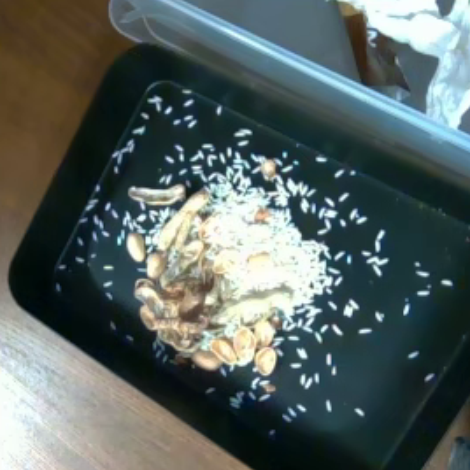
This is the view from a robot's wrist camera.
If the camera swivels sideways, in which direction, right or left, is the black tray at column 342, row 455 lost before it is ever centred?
left
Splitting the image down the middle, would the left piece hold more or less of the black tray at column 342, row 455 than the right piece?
less
